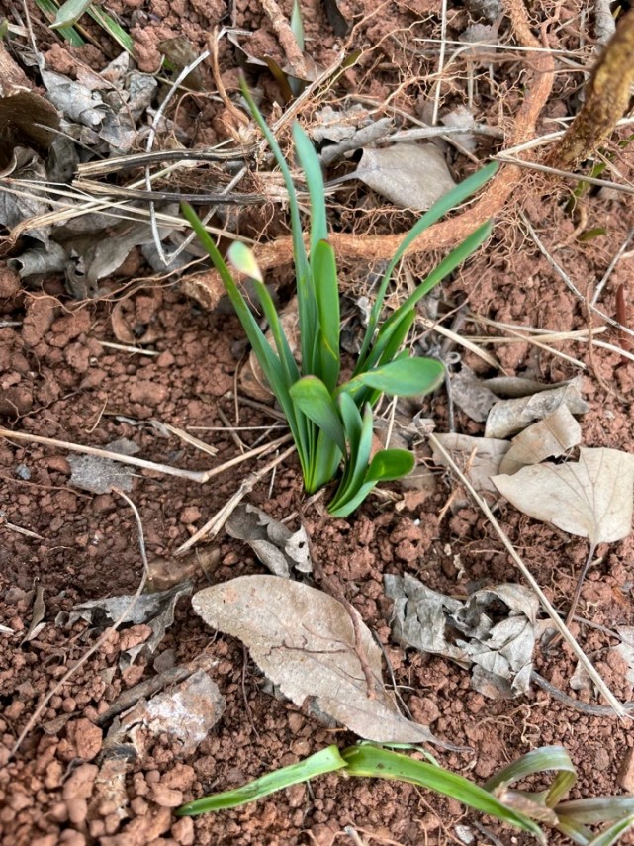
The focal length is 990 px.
Q1. How far does the narrow green leaf seen at (298, 244) sit from the clump of green leaves seen at (319, 365)? Reply in plain English.
A1. Measured in 3D, the distance from the clump of green leaves seen at (319, 365) to the narrow green leaf seen at (298, 244) is 4.7 cm.

Q2. What distance separates the dry plant debris seen at (311, 653) from the camera? Reply in plain English.
A2. The estimated depth of the dry plant debris seen at (311, 653) from the camera is 36.3 cm.

Q3. Work out how far pixel (221, 598) is from the camera's viewpoint. Reply in plain English.
A3. The range from the camera to pixel (221, 598) is 36.9 cm.

Q4. distance the dry plant debris seen at (311, 653) and the thin twig seen at (532, 583)
Reply in plain English.
A4. The direct distance between the dry plant debris seen at (311, 653) and the thin twig seen at (532, 583) works out to 9.2 cm.

Q5. does pixel (621, 217) sit further than 61 cm away from the lens
A5. no

Q6. Which is closest to the camera between pixel (461, 123) and the thin twig seen at (532, 583)? Reply in plain English.
A6. Between pixel (461, 123) and the thin twig seen at (532, 583), the one that comes first in depth is the thin twig seen at (532, 583).

Q7. Given 60 cm, is the narrow green leaf seen at (298, 244) nearer the camera than that?
A7. yes

Q8. what depth is the clump of green leaves seen at (319, 365) at
Reply in plain English.
A8. The image puts the clump of green leaves seen at (319, 365) at a depth of 36.6 cm.

